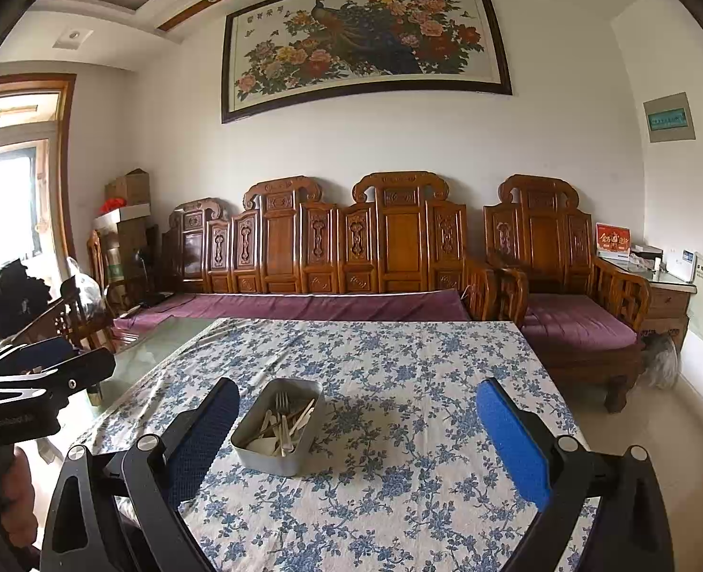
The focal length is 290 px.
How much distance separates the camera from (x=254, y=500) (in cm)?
34.0

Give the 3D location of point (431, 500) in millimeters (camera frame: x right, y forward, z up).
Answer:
(115, 329, -308)

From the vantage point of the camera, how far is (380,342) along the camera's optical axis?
81.0 centimetres

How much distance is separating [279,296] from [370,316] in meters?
0.616

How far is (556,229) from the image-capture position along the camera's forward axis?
1.309 metres

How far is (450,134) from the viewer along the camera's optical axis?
54.77 inches

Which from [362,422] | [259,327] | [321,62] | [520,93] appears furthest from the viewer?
[321,62]

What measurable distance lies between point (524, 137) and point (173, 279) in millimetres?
2492

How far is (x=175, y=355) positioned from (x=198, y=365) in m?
0.133

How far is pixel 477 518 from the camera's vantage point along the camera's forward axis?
0.281 meters

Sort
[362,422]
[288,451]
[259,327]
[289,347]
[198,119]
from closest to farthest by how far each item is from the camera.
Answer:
[288,451] < [362,422] < [289,347] < [259,327] < [198,119]

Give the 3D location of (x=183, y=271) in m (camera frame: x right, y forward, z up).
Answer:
(-1.224, 1.882, 0.114)

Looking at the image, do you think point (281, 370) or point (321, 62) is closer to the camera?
point (281, 370)

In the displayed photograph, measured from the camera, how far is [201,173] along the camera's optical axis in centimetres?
176.1

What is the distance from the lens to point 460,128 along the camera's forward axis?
1366 mm

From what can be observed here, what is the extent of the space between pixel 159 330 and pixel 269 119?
1369mm

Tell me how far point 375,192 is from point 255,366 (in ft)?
3.755

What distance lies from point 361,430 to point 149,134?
2.600m

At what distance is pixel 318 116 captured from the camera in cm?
151.4

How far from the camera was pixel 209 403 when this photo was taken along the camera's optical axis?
0.090 m

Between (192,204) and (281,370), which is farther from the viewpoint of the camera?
(192,204)

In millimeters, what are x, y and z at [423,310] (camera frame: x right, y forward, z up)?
(315, 1259, -106)

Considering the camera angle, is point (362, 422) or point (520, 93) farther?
point (520, 93)
